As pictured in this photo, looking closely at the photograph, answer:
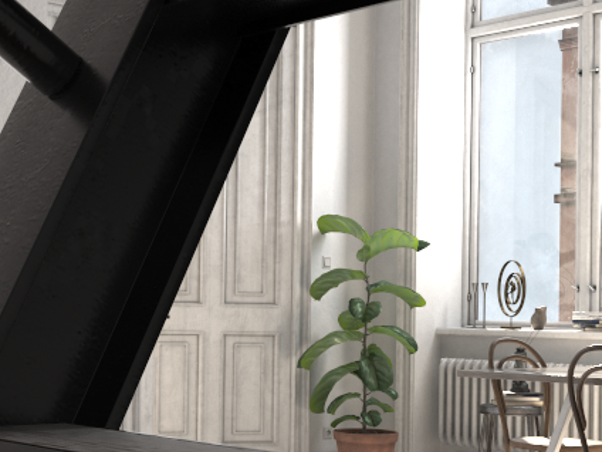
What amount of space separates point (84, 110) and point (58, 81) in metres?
0.03

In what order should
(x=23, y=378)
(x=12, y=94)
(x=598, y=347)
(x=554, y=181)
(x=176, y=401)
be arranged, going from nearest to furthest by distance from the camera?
(x=23, y=378)
(x=598, y=347)
(x=12, y=94)
(x=176, y=401)
(x=554, y=181)

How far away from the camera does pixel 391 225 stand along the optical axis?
829cm

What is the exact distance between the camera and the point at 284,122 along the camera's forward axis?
7915 millimetres

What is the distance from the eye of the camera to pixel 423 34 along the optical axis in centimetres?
826

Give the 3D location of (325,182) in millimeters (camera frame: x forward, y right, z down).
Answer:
(8103, 150, -272)

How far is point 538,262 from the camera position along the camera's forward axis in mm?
8108

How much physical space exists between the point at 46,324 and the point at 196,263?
7.14 metres

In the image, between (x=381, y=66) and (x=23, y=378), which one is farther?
(x=381, y=66)

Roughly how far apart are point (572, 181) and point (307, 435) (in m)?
2.24

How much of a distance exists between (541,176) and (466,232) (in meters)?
0.62

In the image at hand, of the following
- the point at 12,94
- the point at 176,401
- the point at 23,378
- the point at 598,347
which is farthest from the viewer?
the point at 176,401

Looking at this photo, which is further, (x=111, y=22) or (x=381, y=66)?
(x=381, y=66)

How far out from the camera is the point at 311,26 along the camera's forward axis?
8013 mm

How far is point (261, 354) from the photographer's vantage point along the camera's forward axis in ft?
25.5

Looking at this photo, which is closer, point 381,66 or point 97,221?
point 97,221

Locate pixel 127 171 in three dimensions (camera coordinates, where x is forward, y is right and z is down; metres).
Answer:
(0.59, -0.08, -0.03)

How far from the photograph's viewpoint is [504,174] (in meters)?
8.33

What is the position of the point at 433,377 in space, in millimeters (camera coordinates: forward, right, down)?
(8212, 842, 972)

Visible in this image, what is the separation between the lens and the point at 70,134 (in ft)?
1.81

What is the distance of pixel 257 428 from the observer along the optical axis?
7.75 meters

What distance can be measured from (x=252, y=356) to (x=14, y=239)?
23.9ft

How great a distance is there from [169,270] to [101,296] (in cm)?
3
